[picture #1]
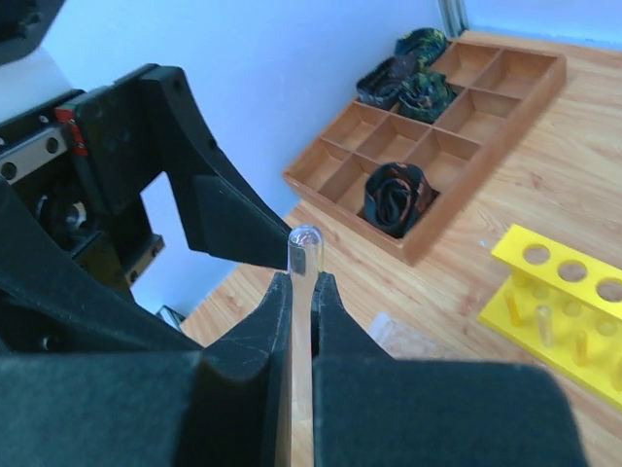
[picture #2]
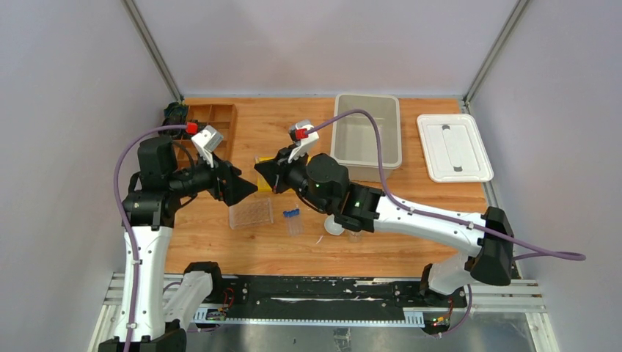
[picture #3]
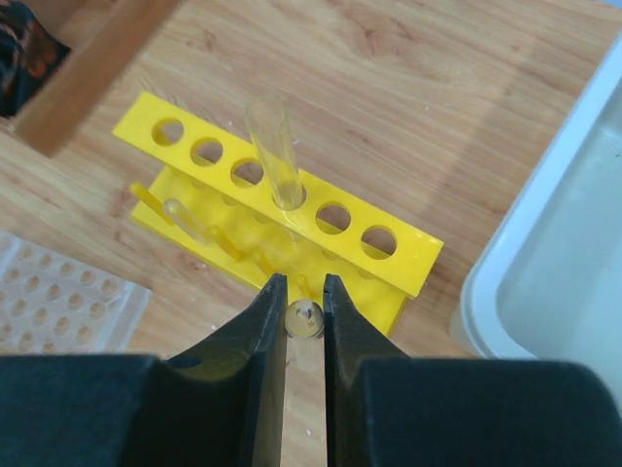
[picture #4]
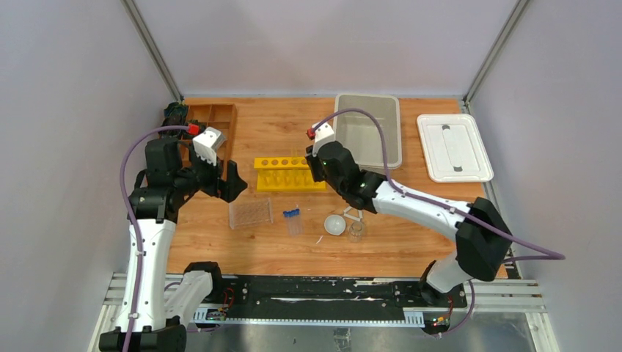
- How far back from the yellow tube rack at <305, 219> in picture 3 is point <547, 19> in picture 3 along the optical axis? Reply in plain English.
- From the viewpoint, point <547, 19> in picture 3 is farther than the yellow tube rack at <305, 219> in picture 3 by approximately 14.6 cm.
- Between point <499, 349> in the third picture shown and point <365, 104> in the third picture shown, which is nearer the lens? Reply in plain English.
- In the comparison between point <365, 104> in the third picture shown and point <499, 349> in the third picture shown, the closer to the camera is point <499, 349> in the third picture shown.
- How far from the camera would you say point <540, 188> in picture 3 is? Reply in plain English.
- The distance from the camera to point <540, 188> in picture 3 is 20.1 cm.
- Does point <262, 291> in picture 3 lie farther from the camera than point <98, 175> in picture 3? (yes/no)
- No.
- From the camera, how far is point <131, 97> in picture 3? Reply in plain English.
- Point <131, 97> in picture 3 appears at a camera distance of 40.0 cm.
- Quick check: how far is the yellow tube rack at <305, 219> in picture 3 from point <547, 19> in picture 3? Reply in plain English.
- distance from the yellow tube rack at <305, 219> in picture 3 to point <547, 19> in picture 3 is roughly 34.7 cm
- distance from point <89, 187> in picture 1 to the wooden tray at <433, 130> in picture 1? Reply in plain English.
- Measured in 3D, the distance from point <89, 187> in picture 1 to the wooden tray at <433, 130> in picture 1 is 48.9 cm.
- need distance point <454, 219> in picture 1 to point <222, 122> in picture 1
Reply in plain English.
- The straight-line distance between point <454, 219> in picture 1 and point <222, 122> in picture 1 is 34.7 cm.
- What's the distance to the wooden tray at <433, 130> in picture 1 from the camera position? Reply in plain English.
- Relative to the camera, the wooden tray at <433, 130> in picture 1 sits at a depth of 57.0 cm.
